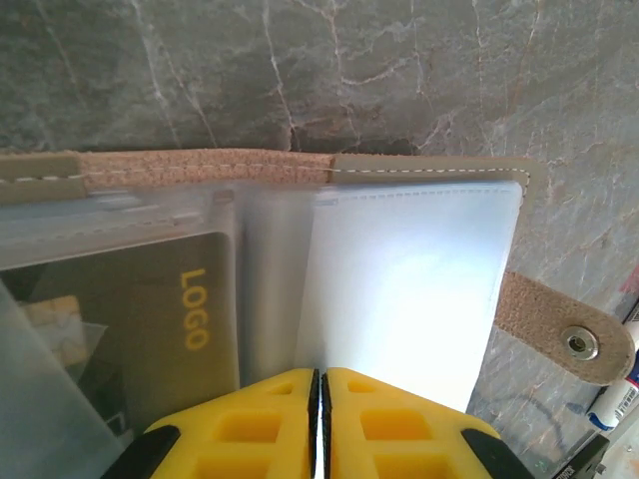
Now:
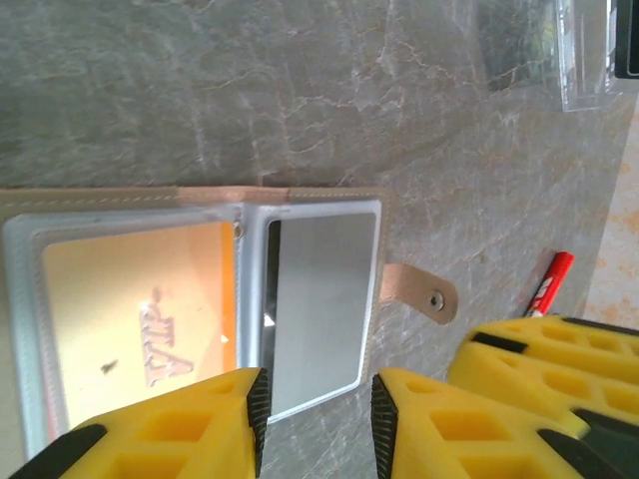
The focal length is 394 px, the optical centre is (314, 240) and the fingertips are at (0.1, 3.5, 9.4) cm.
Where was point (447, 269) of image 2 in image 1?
[559, 262]
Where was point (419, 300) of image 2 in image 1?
[538, 334]
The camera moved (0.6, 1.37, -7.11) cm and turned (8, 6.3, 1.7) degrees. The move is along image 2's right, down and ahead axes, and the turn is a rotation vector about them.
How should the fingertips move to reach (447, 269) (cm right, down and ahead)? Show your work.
Same point in image 1: (559, 262)
Lens distortion: small
Without the rotation = (559, 262) rotated by (-8, -6.3, -1.7) degrees = (507, 309)
Shift in x = 507 - 447 = 60 px
Pixels from centre = 507 - 314 = 193 px
Depth = (focal length * move right - pixels from centre * move ahead) / shift = (394 * 0.6 - 193 * (-7.11)) / 60 = (236.4 - (-1372.23)) / 60 = 1608.63 / 60 = 26.8 cm
Right of the camera = (x - centre x) * depth / focal length = (447 - 314) * 26.8 / 394 = 9.0 cm
Down from the camera = (y - centre y) * depth / focal length = (269 - 240) * 26.8 / 394 = 2.0 cm
Offset = (right, down, depth) - fingertips = (9.0, 2.0, 26.8) - (0.1, 3.5, 9.4) = (8.9, -1.5, 17.4) cm
Would the fingertips close on that exact spot? no
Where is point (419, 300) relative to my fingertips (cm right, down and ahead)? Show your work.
Same point in image 1: (538, 334)
Lens distortion: small
Without the rotation = (538, 334) rotated by (-8, -6.3, -1.7) degrees = (495, 381)
Shift in y = 381 - 300 = 81 px
Pixels from centre = 381 - 240 = 141 px
Depth = (focal length * move down - pixels from centre * move ahead) / shift = (394 * 1.37 - 141 * (-7.11)) / 81 = (539.78 - (-1002.51)) / 81 = 1542.29 / 81 = 19.0 cm
Right of the camera = (x - centre x) * depth / focal length = (419 - 314) * 19.0 / 394 = 5.1 cm
Down from the camera = (y - centre y) * depth / focal length = (300 - 240) * 19.0 / 394 = 2.9 cm
Offset = (right, down, depth) - fingertips = (5.1, 2.9, 19.0) - (0.1, 3.5, 9.4) = (5.0, -0.6, 9.6) cm
Would the fingertips close on that exact spot? no
